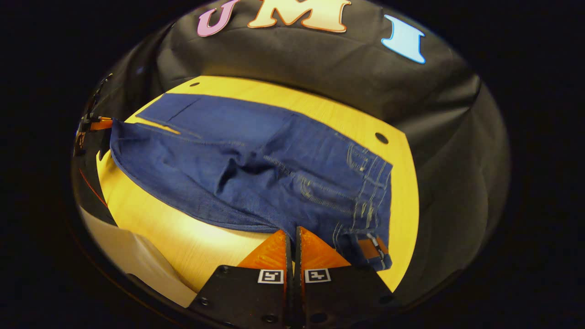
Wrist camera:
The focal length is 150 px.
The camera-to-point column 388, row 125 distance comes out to 43.8 cm.
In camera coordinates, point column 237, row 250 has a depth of 15.8 cm.
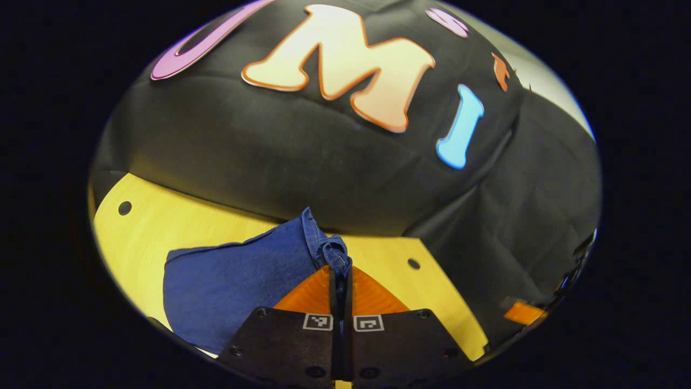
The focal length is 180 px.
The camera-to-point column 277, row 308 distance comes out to 7.4 cm.
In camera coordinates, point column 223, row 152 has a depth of 25.3 cm.
